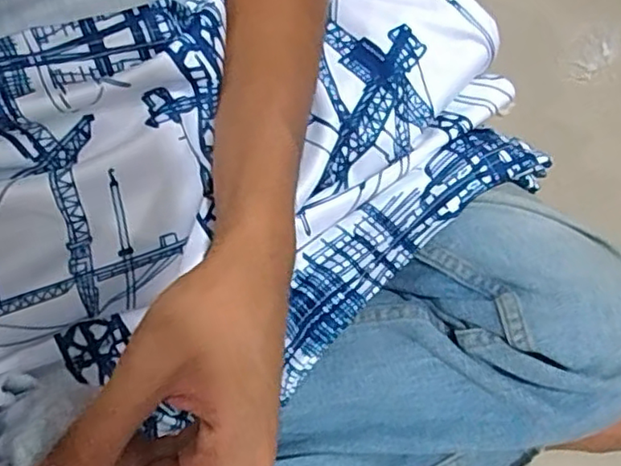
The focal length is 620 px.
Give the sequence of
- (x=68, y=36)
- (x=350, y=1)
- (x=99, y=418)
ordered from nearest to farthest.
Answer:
(x=99, y=418) → (x=68, y=36) → (x=350, y=1)

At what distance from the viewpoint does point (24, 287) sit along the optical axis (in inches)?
12.74

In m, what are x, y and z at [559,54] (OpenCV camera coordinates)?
(0.281, -0.202, 0.677)

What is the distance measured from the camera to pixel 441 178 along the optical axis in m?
0.402

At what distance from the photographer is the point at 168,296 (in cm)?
25.3

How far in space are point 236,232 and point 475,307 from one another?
0.177 meters

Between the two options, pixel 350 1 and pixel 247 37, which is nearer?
pixel 247 37

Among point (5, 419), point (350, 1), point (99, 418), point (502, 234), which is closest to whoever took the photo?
point (99, 418)

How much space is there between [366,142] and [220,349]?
198 mm

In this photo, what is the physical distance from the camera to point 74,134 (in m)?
0.329

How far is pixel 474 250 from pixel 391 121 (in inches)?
3.92

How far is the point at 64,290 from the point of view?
329mm

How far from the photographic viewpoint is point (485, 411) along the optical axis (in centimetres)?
38.5

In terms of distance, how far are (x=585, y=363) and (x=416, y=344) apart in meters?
0.097

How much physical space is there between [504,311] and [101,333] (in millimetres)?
233

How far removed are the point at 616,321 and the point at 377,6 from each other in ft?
0.851

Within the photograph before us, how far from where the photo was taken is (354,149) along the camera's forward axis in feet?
1.318

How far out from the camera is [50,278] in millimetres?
327

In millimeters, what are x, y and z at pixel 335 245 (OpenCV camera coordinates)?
(17, 7, 403)

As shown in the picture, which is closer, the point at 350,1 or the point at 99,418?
the point at 99,418

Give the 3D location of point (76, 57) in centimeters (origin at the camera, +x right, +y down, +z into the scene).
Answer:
(-12.1, -9.1, 31.7)

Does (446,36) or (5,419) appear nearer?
(5,419)

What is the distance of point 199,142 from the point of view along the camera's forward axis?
0.351 m
